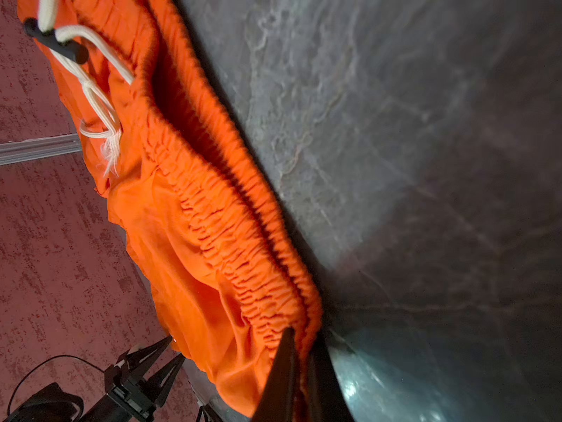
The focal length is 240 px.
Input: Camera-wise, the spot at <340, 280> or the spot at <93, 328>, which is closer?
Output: Weighing the spot at <340, 280> against the spot at <93, 328> for camera distance, the nearer is the spot at <340, 280>.
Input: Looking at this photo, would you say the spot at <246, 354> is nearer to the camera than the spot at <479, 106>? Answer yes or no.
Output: no
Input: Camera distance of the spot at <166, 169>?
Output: Measured from the camera, the spot at <166, 169> is 111mm away.
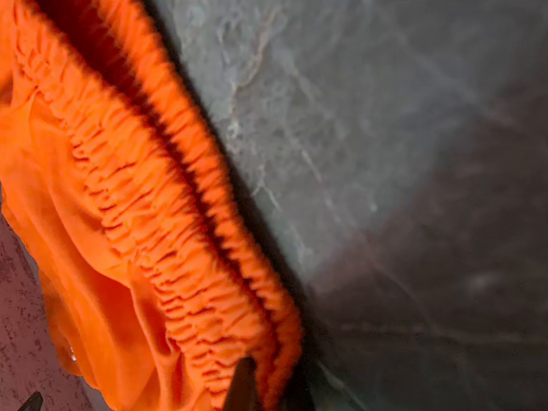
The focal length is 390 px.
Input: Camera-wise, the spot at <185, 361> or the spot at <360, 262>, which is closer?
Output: Weighing the spot at <185, 361> against the spot at <360, 262> for camera distance, the nearer is the spot at <360, 262>.
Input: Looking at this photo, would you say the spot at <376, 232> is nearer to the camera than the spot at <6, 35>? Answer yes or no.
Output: yes
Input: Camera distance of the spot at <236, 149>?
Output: Measured from the camera, the spot at <236, 149> is 82mm away.
